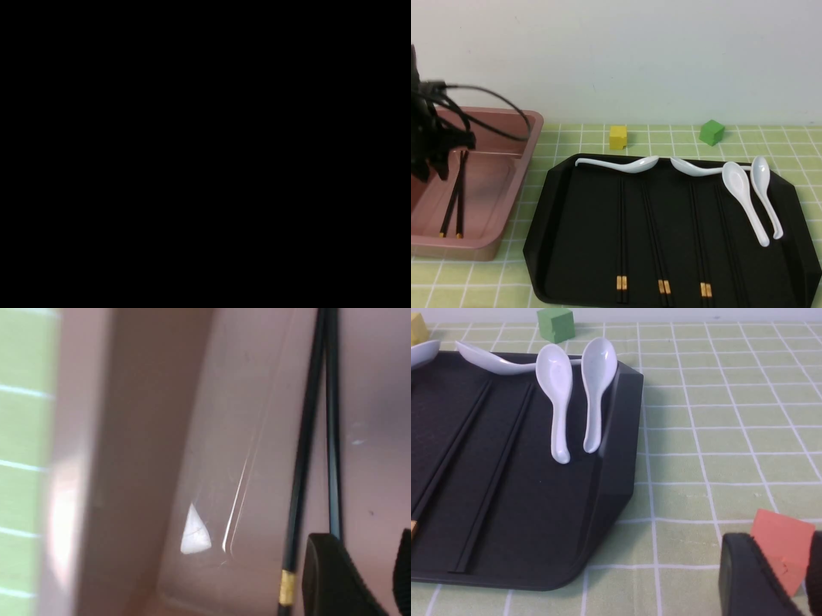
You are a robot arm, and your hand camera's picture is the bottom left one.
1. Which is further into the scene, the surface at (115, 578) or the surface at (153, 540)?
the surface at (153, 540)
2. Estimate how far from the lens the surface at (294, 524) is.
21.5 centimeters
3. depth from camera for the box floor at (217, 436)
21.0 centimeters
4. Calculate the distance from the surface at (153, 540) to the box floor at (217, 436).
6.6 centimeters
5. What is the depth value of the surface at (390, 492)?
21.0 centimeters
6. What's the range from the camera to the surface at (361, 453)?
20.6 centimeters
7. Tell me the distance between the camera and the surface at (401, 350).
19.4 centimeters
